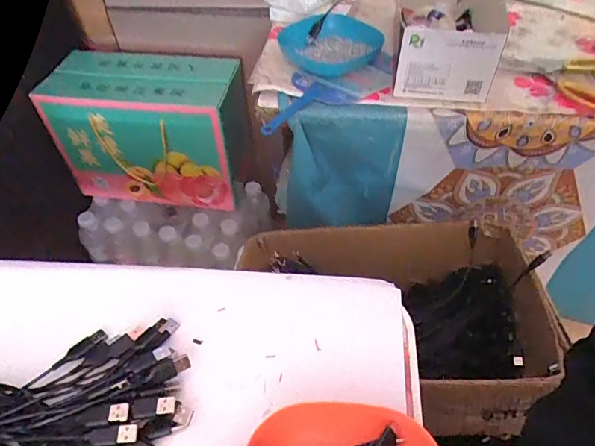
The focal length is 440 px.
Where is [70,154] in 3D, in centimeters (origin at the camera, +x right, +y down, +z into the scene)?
(-41.8, -12.6, 81.6)

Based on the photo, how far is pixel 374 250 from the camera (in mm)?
756

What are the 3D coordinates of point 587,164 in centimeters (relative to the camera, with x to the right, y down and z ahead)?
(39.5, -8.0, 60.2)

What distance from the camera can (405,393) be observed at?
35.9cm

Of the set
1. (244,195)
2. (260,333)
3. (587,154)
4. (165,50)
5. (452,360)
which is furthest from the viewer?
(244,195)

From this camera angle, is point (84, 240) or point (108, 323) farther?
point (84, 240)

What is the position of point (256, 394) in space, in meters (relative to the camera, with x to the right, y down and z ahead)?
(-0.034, 0.142, 0.364)

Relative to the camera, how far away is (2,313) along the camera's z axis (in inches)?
16.15

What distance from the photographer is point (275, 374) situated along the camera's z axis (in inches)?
14.66

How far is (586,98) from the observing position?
56.6 centimetres

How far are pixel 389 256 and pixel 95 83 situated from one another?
0.575 metres

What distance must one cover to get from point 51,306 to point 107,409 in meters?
0.139

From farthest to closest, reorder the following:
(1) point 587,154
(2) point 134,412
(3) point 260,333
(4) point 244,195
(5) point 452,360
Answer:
(4) point 244,195, (5) point 452,360, (1) point 587,154, (3) point 260,333, (2) point 134,412

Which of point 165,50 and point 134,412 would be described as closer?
point 134,412

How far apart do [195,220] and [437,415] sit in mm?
545

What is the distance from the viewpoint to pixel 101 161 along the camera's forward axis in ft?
2.662

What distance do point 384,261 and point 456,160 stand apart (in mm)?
231

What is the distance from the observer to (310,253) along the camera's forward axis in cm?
78.2

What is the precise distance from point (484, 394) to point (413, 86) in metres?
0.387

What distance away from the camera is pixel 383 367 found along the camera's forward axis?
1.225ft

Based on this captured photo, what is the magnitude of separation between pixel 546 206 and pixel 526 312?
0.164 metres

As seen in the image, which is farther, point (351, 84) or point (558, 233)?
point (558, 233)

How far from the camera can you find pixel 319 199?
717 millimetres
